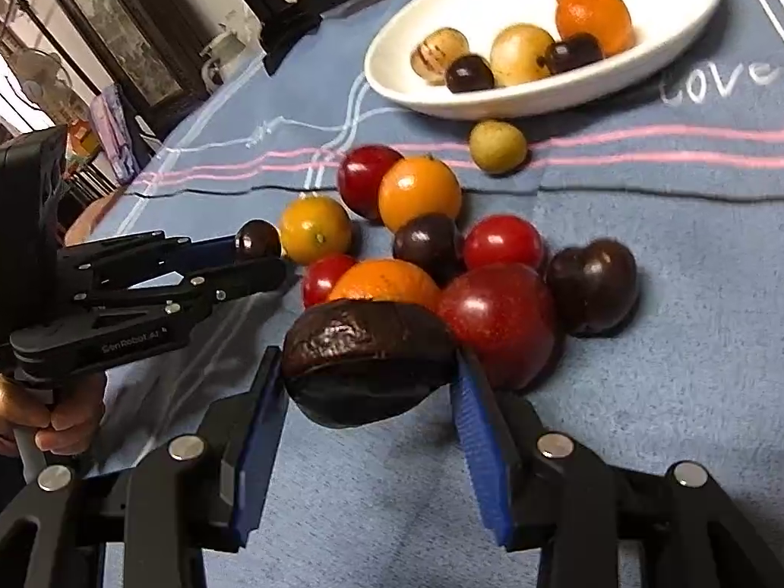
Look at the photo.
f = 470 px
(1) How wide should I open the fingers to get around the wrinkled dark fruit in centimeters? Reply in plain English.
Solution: Roughly 4.2 cm.
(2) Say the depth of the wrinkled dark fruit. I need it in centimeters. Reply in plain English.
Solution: That's 10.1 cm.
